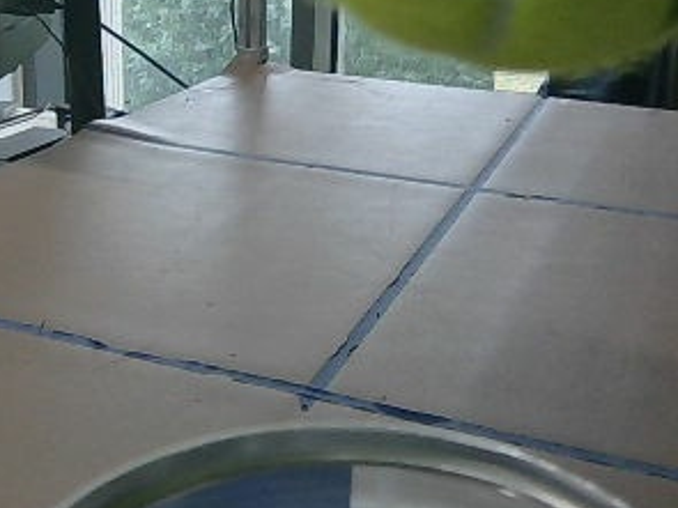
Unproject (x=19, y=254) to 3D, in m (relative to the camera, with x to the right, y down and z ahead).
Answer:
(-0.228, 0.000, 0.755)

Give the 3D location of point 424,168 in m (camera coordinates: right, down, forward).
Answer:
(0.079, -0.080, 1.001)

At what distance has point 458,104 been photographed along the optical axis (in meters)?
1.251

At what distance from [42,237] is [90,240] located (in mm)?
37

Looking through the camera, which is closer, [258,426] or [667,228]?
[258,426]

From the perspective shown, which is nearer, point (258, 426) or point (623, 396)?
point (258, 426)

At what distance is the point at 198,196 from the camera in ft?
2.934

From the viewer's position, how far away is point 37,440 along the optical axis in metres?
0.532

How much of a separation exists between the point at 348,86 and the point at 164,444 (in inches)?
33.58

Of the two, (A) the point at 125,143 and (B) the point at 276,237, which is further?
(A) the point at 125,143

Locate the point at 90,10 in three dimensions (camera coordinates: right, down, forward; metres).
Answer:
(-0.285, -0.279, 1.195)

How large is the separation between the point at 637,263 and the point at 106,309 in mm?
383

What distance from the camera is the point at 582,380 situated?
24.33 inches

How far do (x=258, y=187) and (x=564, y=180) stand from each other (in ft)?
0.914

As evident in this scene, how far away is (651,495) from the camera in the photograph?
0.516m

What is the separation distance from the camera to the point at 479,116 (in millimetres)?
1205

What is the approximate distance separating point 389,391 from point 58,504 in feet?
0.637

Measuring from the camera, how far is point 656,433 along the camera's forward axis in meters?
0.568

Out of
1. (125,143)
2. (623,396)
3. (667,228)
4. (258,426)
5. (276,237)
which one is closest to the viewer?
(258,426)

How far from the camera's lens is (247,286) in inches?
28.42

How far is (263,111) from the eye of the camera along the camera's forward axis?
1.178 metres

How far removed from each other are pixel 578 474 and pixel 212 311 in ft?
0.835

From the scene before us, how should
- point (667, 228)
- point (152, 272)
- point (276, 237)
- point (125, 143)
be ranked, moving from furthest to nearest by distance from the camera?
point (125, 143) > point (667, 228) > point (276, 237) > point (152, 272)
